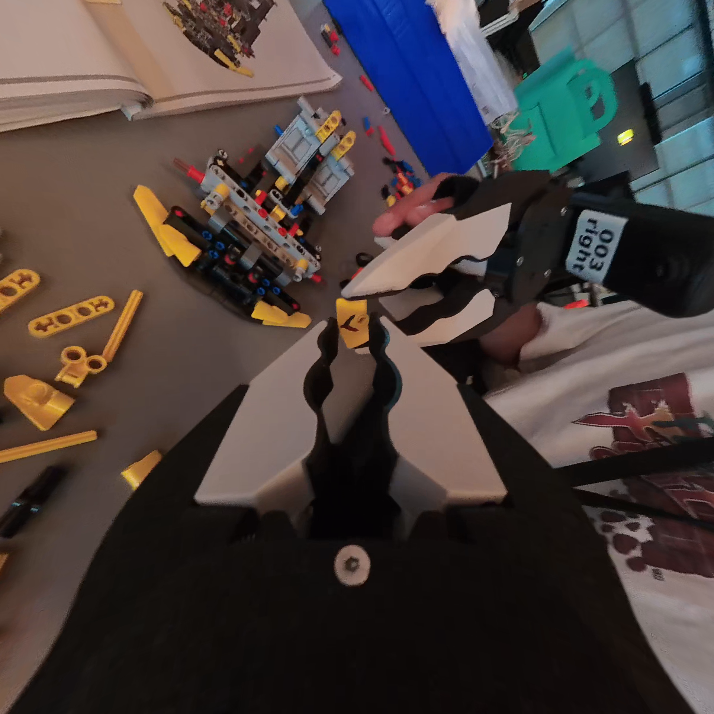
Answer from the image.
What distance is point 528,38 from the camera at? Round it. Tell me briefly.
Point 528,38 appears at a camera distance of 329 cm.
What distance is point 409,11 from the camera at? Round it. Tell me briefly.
Point 409,11 appears at a camera distance of 36 cm.
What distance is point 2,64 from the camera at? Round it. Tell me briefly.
Point 2,64 appears at a camera distance of 13 cm.
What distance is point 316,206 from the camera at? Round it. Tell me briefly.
Point 316,206 appears at a camera distance of 24 cm.
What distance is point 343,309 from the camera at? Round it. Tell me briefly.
Point 343,309 appears at a camera distance of 14 cm.
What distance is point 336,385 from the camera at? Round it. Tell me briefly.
Point 336,385 appears at a camera distance of 24 cm.
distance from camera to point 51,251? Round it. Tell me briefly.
Point 51,251 sits 14 cm from the camera.
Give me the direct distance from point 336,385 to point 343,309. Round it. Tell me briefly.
The distance separating point 336,385 and point 343,309 is roughly 11 cm.
